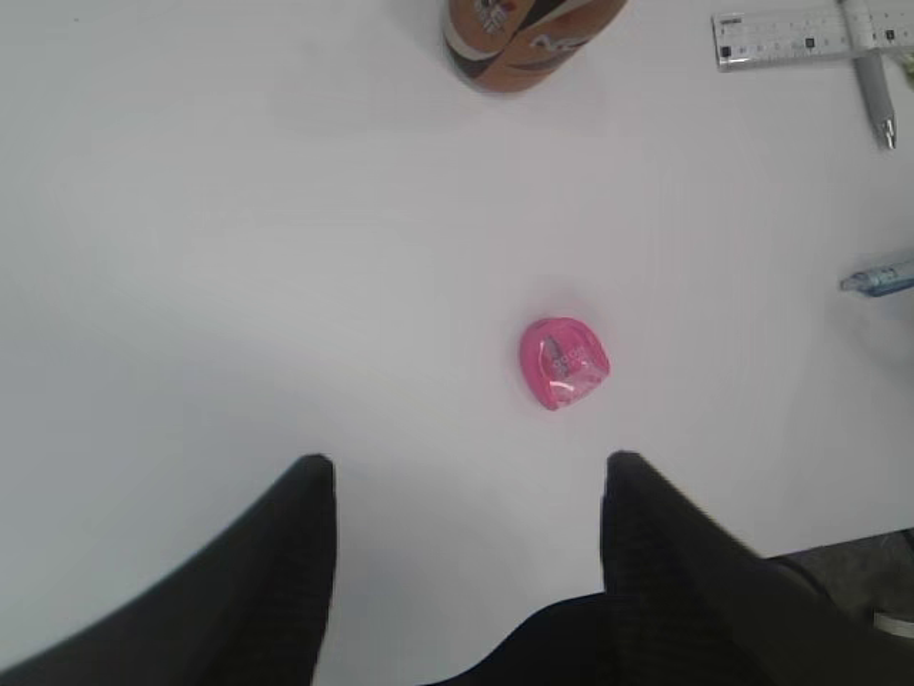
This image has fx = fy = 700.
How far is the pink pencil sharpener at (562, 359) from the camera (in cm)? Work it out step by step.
True size ≈ 4.0 cm
Endpoints: (542, 319), (581, 397)
Size in the image = √((581 − 542)² + (397 − 319)²) = 87 px
Depth = focal length × true size ÷ size in the image = 700 × 4.0 ÷ 87 = 32.2 cm
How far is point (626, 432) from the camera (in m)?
0.349
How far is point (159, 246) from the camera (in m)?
0.286
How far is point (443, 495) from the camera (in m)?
0.320
